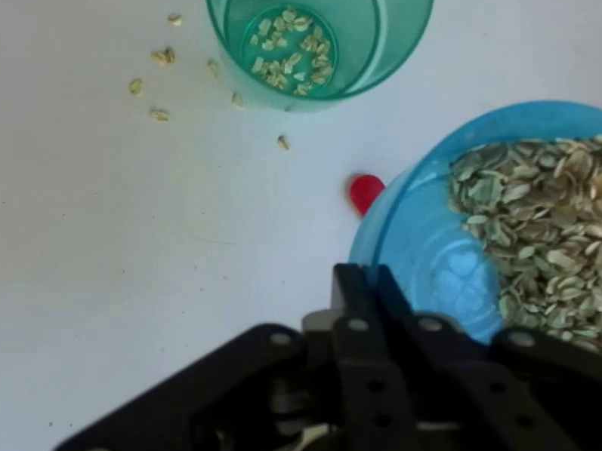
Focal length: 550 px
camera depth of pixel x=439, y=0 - 36 centimetres
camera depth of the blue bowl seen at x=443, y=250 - 20 centimetres
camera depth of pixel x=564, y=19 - 37 centimetres
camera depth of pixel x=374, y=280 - 15 centimetres
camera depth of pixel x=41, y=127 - 34 centimetres
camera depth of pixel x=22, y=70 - 33 centimetres
